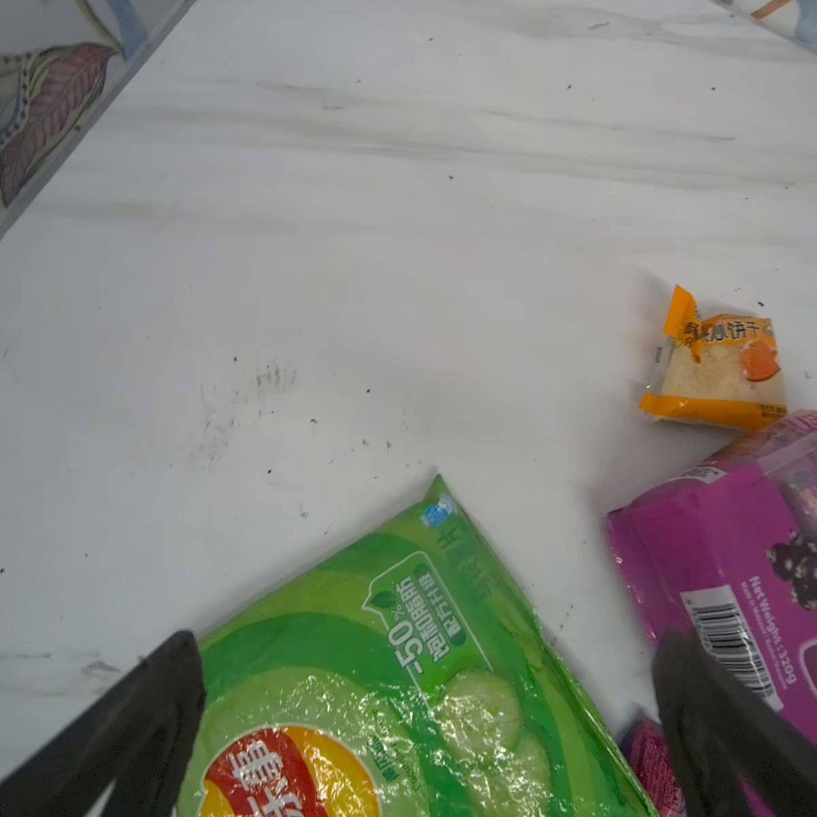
Input: Of the right or left border of the picture, which does the grape packet @ (787, 551) sit away from?
[A] left [B] right
Output: A
Input: If a tool sweeps the green packet @ (397, 699) rightward in the camera image, does the green packet @ (397, 699) get closer to the grape packet @ (787, 551)?
[A] yes [B] no
Output: A
Input: Treating the picture as a map oriented with south at the top, which is further south: the grape packet @ (787, 551) or the green packet @ (397, 699)?
[A] the green packet [B] the grape packet
Output: B
